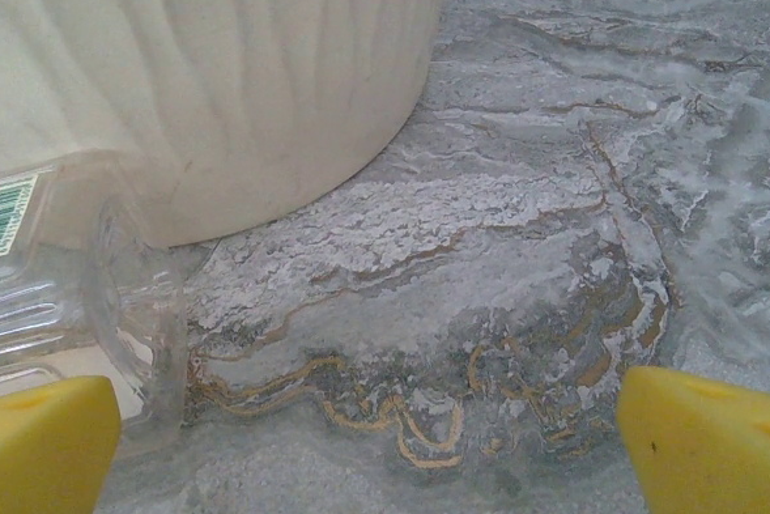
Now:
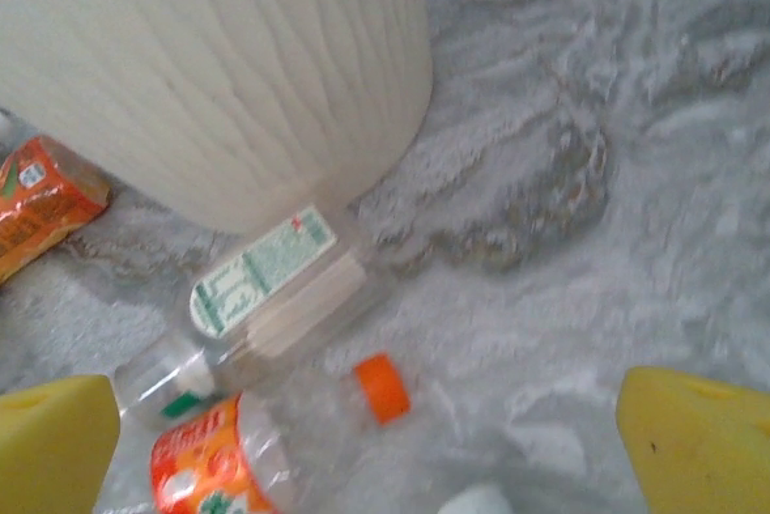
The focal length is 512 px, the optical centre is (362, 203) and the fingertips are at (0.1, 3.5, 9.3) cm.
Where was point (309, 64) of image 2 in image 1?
out of view
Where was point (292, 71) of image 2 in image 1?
out of view
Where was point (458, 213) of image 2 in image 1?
[376, 330]
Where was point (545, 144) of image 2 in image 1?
[565, 262]
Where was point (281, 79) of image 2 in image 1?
out of view
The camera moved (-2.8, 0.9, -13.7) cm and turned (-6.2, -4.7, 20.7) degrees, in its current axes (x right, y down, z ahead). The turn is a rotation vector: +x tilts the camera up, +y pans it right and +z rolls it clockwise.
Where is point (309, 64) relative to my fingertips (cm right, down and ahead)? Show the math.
Match in image 1: out of view, so can't triangulate
Estimated depth ≈ 20.7 cm
Right of the camera = (x − centre x) × depth ÷ focal length = (309 − 362) × 20.7 ÷ 512 = -2.1 cm
Down from the camera = (y − centre y) × depth ÷ focal length = (64 − 203) × 20.7 ÷ 512 = -5.6 cm
From the fingertips = (right, down, depth) − fingertips = (-2.1, -5.6, 20.7) − (0.1, 3.5, 9.3) = (-2.2, -9.1, 11.4) cm
If I closed now, would that point be between the fingertips? no
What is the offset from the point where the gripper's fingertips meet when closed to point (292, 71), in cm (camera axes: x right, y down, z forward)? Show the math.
Match in image 1: out of view, so can't triangulate
Estimated depth ≈ 20.5 cm
Right of the camera = (x − centre x) × depth ÷ focal length = (292 − 362) × 20.5 ÷ 512 = -2.8 cm
Down from the camera = (y − centre y) × depth ÷ focal length = (71 − 203) × 20.5 ÷ 512 = -5.3 cm
From the fingertips = (right, down, depth) − fingertips = (-2.8, -5.3, 20.5) − (0.1, 3.5, 9.3) = (-2.9, -8.8, 11.2) cm
If I closed now, would that point be between the fingertips? no
